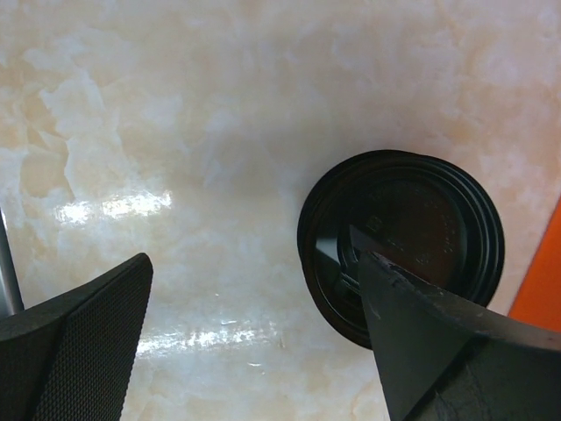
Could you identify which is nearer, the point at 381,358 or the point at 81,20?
the point at 381,358

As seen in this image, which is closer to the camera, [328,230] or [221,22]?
[328,230]

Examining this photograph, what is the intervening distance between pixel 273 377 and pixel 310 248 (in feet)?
0.376

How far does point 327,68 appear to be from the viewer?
0.697 ft

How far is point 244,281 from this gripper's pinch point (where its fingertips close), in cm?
8.3

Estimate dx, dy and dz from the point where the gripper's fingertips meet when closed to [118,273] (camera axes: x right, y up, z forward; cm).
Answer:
(-3.9, 0.0, -3.6)

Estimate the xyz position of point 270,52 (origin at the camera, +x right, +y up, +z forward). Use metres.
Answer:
(-0.006, 0.087, 0.207)

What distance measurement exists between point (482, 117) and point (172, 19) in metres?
0.185

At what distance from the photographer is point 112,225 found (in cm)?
21.2

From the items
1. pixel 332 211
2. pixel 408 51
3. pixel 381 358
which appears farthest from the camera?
pixel 408 51

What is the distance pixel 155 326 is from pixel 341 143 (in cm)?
15.6

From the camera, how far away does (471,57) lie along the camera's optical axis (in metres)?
0.222

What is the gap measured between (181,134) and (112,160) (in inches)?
1.63

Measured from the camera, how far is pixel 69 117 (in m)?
0.200

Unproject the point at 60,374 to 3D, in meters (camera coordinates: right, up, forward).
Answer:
(-0.045, -0.034, 0.074)

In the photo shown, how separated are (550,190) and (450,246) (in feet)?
0.337

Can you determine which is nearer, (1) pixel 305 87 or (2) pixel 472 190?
(2) pixel 472 190

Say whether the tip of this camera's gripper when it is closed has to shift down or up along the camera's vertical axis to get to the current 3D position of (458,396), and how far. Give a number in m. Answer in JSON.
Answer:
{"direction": "down", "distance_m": 0.017}

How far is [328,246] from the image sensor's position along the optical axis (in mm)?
176

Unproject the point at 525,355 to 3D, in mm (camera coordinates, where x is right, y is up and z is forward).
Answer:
(36, -22, 59)

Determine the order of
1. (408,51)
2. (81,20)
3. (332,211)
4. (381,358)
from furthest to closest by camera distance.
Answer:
(408,51) → (81,20) → (332,211) → (381,358)

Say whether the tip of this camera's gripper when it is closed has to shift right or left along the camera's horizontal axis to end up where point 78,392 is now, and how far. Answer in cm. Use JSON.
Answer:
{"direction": "left", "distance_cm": 3.5}

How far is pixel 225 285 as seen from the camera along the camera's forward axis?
0.744 ft

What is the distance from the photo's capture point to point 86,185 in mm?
207

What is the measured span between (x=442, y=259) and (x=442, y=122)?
0.084 m

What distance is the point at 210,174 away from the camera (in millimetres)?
214

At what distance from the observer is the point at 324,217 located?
0.170 m
